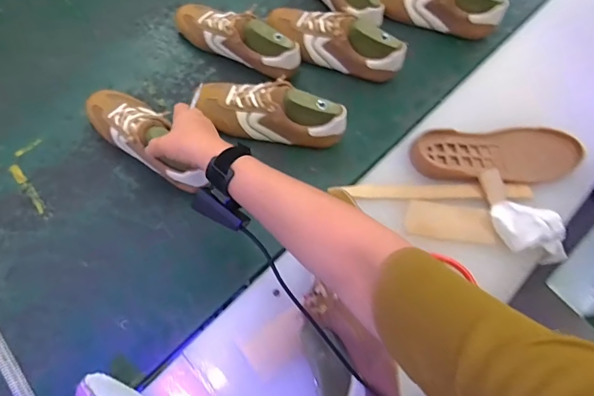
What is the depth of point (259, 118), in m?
0.647
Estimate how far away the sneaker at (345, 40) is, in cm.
76.5
